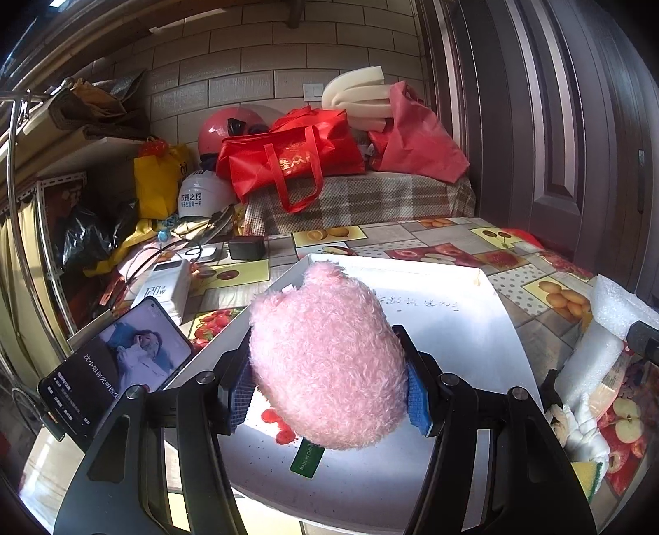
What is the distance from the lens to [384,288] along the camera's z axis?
13.47 inches

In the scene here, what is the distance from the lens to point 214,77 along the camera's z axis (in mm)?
749

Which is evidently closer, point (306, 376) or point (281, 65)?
point (306, 376)

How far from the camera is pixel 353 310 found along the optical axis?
89 mm

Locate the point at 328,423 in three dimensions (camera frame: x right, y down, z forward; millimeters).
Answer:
(1, 51, 73)

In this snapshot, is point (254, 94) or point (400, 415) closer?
point (400, 415)

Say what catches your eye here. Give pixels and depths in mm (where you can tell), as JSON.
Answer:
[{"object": "lit screen", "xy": [118, 361], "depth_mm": 152}, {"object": "flat white tray", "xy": [453, 329], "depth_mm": 253}, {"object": "white power bank", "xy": [164, 288], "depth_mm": 293}, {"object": "small green tag", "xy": [307, 458]}, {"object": "red cloth bag", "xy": [289, 160], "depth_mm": 634}, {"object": "fluffy pink plush toy", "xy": [330, 361], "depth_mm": 79}]

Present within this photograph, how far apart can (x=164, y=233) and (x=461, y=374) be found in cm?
78.4

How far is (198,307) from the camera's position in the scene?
1.065ft

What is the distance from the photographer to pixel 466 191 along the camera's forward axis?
2.351 ft

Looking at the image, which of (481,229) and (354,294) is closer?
(354,294)

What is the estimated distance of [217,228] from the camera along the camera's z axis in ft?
2.302

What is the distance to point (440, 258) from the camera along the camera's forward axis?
0.434 m

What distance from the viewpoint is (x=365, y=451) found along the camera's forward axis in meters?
0.139

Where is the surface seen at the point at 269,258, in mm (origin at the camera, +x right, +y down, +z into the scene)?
(-112, -23, 488)

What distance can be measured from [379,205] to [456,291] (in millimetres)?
481

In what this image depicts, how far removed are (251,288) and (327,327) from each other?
310 millimetres

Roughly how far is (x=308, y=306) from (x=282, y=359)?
2.1 cm
